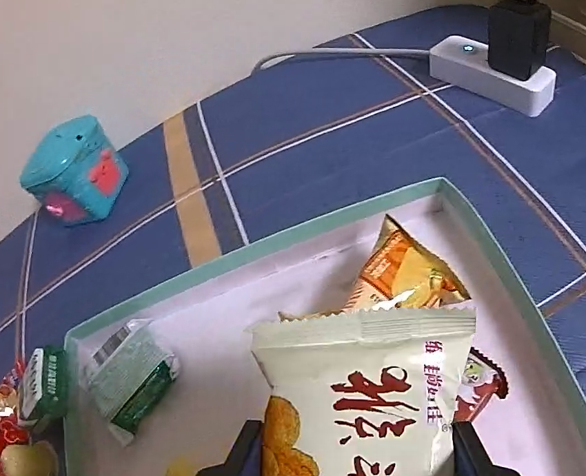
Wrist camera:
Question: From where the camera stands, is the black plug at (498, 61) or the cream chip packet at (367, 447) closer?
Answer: cream chip packet

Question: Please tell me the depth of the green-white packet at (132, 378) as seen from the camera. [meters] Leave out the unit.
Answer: 0.242

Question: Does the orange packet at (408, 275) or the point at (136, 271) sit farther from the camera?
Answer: point at (136, 271)

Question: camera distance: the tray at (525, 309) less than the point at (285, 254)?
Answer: Yes

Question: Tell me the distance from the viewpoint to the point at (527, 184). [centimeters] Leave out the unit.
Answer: 27.6

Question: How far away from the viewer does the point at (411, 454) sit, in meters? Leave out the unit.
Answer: 0.091

